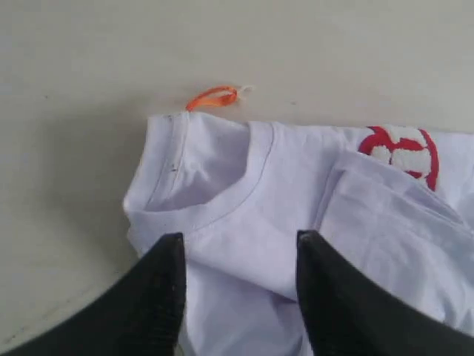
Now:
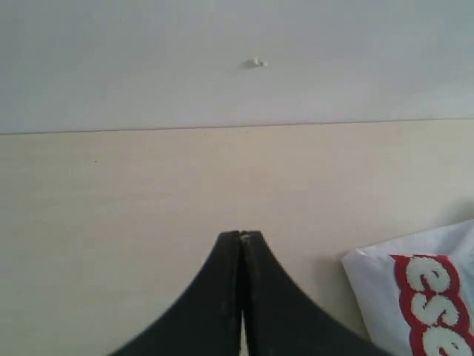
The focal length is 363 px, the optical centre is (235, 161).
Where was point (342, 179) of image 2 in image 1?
[458, 41]
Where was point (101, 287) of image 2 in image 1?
[174, 34]
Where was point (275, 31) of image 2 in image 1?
out of view
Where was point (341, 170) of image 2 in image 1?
[459, 31]
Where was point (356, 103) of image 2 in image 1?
out of view
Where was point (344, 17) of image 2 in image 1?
out of view
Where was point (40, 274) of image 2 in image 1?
out of view
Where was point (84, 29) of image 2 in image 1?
out of view
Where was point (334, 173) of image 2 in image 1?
[452, 30]
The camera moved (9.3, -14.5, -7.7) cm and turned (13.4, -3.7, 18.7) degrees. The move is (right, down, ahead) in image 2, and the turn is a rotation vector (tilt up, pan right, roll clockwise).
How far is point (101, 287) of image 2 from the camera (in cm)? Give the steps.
In image 1: (174, 34)
Lens distortion: small
Corrected for the turn = (174, 34) rotated by (-13.4, 3.7, -18.7) degrees = (178, 144)
Shift in y = 144 − 287 = -143 px
Pixels from centre = 144 − 161 = -17 px
Depth = (focal length × move down − pixels from centre × move ahead) / shift = (363 × (-14.5) − (-17) × (-7.7)) / (-143) = (-5263.5 − 130.9) / (-143) = -5394.4 / (-143) = 37.7 cm
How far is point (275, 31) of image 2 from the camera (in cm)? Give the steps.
In image 1: out of view, so can't triangulate
Depth ≈ 38.6 cm
